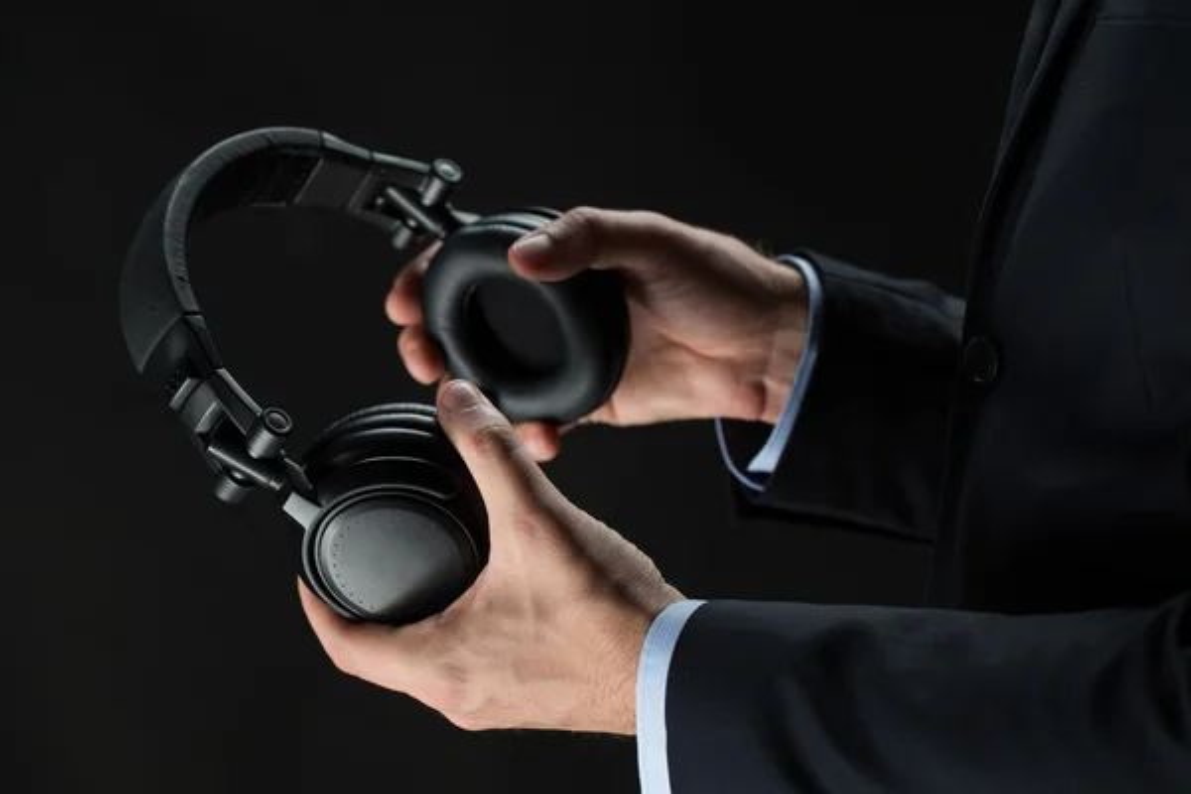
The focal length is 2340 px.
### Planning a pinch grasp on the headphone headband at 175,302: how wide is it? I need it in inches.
Somewhere near 4.9 in.

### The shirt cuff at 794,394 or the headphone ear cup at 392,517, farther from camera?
The shirt cuff is farther.

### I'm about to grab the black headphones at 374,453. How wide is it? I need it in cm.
That'd be about 18.9 cm.

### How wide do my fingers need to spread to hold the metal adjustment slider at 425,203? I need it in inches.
1.3 in wide.

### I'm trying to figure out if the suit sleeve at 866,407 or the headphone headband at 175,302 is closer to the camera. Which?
The headphone headband, it seems.

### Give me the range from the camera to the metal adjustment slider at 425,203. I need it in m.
It's about 1.054 m away.

